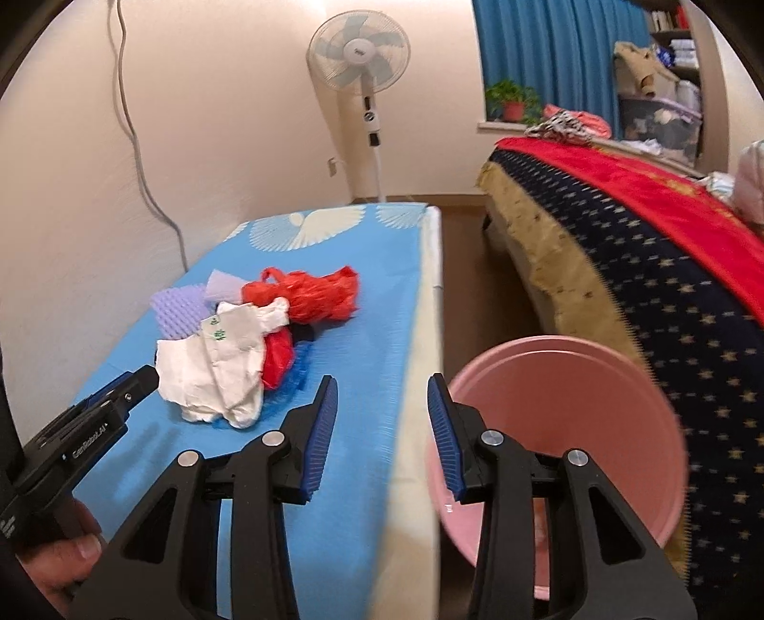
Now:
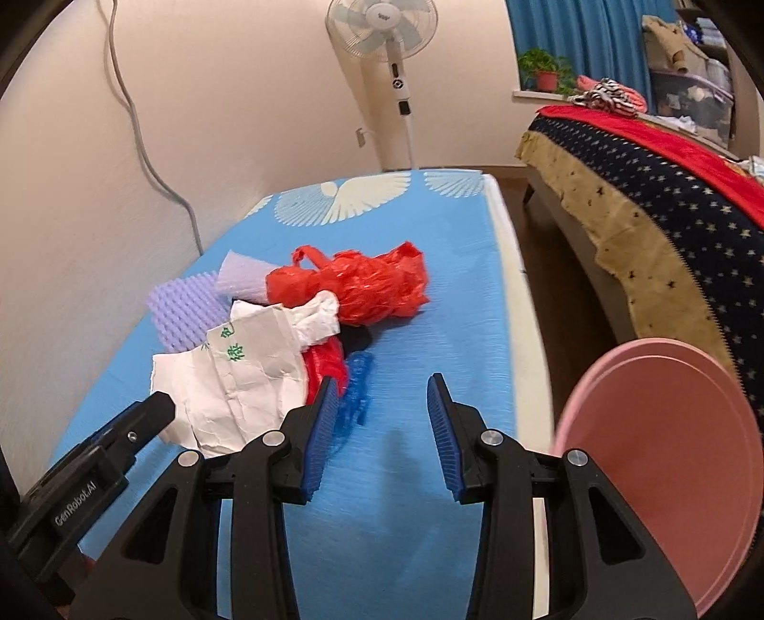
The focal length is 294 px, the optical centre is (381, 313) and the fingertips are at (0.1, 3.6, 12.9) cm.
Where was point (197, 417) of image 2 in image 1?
[187, 385]
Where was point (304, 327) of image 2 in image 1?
[265, 319]
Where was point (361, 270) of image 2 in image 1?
[305, 284]
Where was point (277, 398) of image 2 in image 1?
[245, 364]
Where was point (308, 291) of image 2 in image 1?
[270, 298]
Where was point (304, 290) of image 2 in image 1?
[267, 297]
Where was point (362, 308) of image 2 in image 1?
[305, 310]
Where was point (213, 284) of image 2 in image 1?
[201, 293]
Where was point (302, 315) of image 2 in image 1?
[264, 312]
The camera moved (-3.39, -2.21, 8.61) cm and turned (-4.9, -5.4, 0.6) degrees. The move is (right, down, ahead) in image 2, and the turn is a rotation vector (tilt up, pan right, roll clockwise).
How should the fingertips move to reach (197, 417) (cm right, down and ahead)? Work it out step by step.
In image 1: (187, 385)
Lens distortion: noticeable, but triangulation still works here
Corrected for the turn = (187, 385) rotated by (4.9, 5.4, -0.6) degrees = (228, 357)
Shift in y = 357 - 417 = -60 px
Pixels from centre = 357 - 313 = 44 px
Depth = (focal length * move down - pixels from centre * move ahead) / shift = (294 * (-2.21) - 44 * 8.61) / (-60) = (-649.74 - 378.84) / (-60) = -1028.58 / (-60) = 17.1 cm
Right of the camera ~ -13.2 cm
Down from the camera ~ 7.6 cm
Offset = (right, down, depth) - fingertips = (-13.2, 7.6, 17.1) - (0.1, 3.6, 12.9) = (-13.3, 4.0, 4.2) cm
Would closing now pinch that exact spot? no
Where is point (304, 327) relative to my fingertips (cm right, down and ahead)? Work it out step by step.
In image 1: (265, 319)
Lens distortion: small
Corrected for the turn = (265, 319) rotated by (4.9, 5.4, -0.6) degrees = (296, 295)
Shift in y = 295 - 327 = -32 px
Pixels from centre = 295 - 313 = -18 px
Depth = (focal length * move down - pixels from centre * move ahead) / shift = (294 * (-2.21) - (-18) * 8.61) / (-32) = (-649.74 - (-154.98)) / (-32) = -494.76 / (-32) = 15.5 cm
Right of the camera ~ -4.2 cm
Down from the camera ~ 0.8 cm
Offset = (right, down, depth) - fingertips = (-4.2, 0.8, 15.5) - (0.1, 3.6, 12.9) = (-4.3, -2.8, 2.6) cm
Would closing now pinch that exact spot? no
